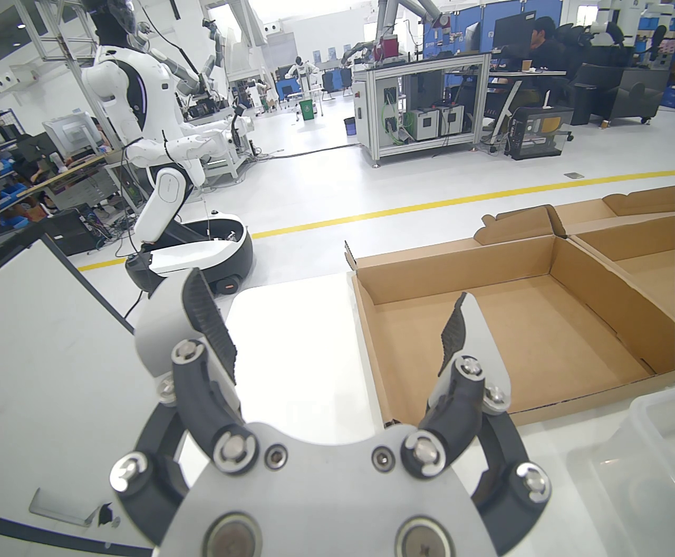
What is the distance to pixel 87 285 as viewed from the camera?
0.455 metres

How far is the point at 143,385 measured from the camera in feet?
1.741

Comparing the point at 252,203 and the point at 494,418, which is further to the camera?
the point at 252,203

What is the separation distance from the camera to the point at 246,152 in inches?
144.23

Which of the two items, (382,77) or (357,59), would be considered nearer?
(382,77)

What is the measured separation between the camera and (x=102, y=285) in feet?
6.452

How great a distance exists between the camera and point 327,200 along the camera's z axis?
7.745ft

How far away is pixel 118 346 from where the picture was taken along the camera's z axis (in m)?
0.497

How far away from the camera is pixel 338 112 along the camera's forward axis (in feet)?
16.252

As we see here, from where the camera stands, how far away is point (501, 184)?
207.4 cm

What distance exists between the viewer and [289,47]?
492.9 cm

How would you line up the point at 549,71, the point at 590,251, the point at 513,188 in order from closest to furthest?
the point at 590,251 → the point at 513,188 → the point at 549,71

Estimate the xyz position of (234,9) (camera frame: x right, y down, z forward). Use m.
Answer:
(-1.750, -5.141, 4.367)

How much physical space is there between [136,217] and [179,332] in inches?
140.27

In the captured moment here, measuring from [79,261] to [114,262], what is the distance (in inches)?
20.87

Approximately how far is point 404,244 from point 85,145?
12.056ft

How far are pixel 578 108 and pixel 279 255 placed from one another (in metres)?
3.822

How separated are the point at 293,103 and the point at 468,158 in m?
4.833

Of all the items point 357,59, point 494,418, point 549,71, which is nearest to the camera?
point 494,418

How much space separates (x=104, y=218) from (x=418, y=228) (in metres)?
3.422

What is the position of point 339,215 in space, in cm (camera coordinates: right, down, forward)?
(10.4, -54.9, 211.6)

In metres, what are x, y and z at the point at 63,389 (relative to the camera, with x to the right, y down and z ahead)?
(-0.425, 0.172, 0.372)

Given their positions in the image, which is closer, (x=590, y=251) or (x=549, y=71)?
(x=590, y=251)
